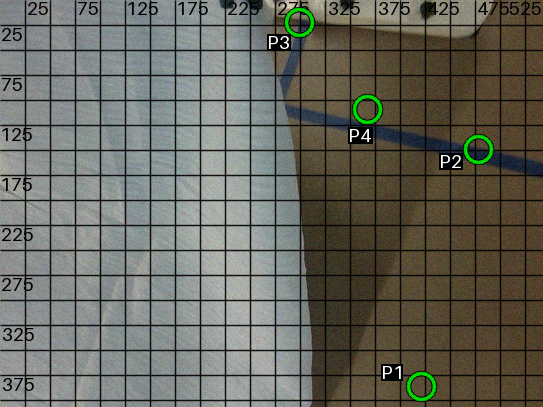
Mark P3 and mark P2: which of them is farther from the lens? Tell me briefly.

Mark P3 is further away.

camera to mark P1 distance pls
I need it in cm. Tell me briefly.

Looks like 26.5cm.

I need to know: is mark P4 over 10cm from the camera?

Yes.

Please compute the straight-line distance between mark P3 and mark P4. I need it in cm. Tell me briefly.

The distance is about 9.3cm.

